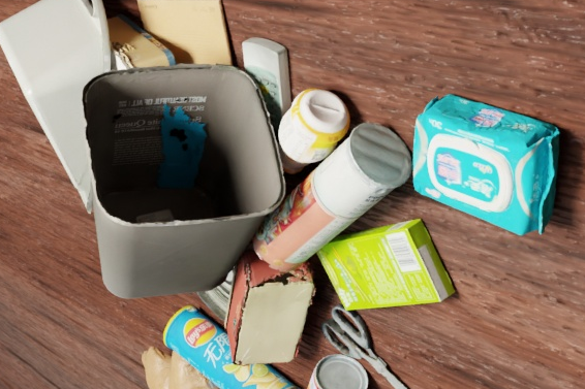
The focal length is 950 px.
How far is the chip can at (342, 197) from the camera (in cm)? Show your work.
Edge pixels: (269, 265), (399, 136)
Real size parallel to the image plane: about 19.2 cm
Apparent size = sqrt((399 - 269)^2 + (265 - 136)^2) = 183 px
Distance = focal length * real size / apparent size = 950 * 19.2 / 183 = 99.7 cm
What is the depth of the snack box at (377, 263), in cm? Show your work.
Edge pixels: (330, 283), (439, 256)
Real size parallel to the image plane: about 12.0 cm
Apparent size = sqrt((439 - 330)^2 + (283 - 256)^2) = 112 px
Distance = focal length * real size / apparent size = 950 * 12.0 / 112 = 101.8 cm
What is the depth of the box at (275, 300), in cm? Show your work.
Edge pixels: (252, 250), (252, 363)
Real size parallel to the image plane: about 13.7 cm
Apparent size = 363 - 250 = 113 px
Distance = focal length * real size / apparent size = 950 * 13.7 / 113 = 115.2 cm
